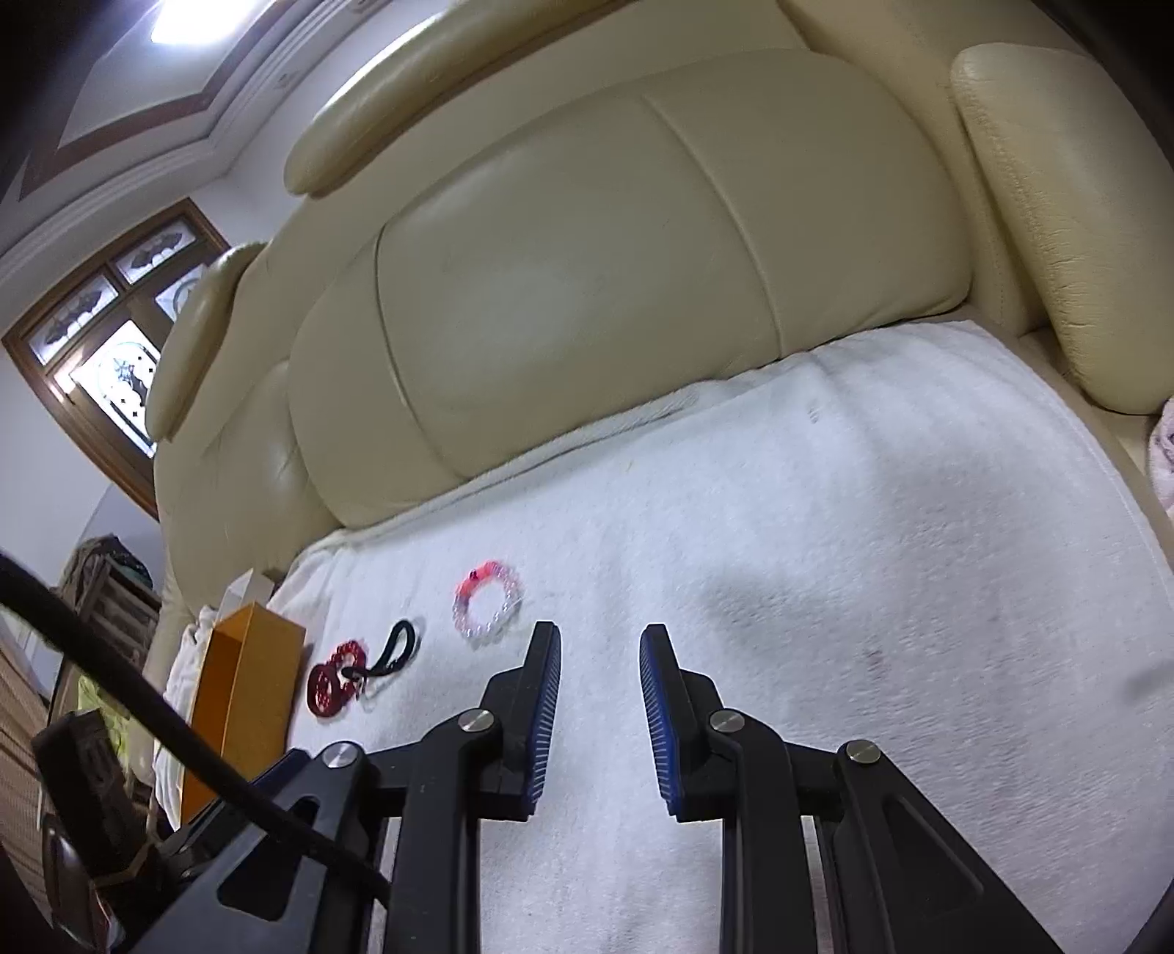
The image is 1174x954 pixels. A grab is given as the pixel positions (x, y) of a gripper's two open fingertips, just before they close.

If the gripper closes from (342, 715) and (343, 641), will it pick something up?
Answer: Yes

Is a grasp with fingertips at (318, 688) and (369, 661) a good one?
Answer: No

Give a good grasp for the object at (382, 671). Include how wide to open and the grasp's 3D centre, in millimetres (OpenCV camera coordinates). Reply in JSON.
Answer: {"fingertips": [[357, 700], [360, 627]], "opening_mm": 70, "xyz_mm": [-178, 109, 295]}

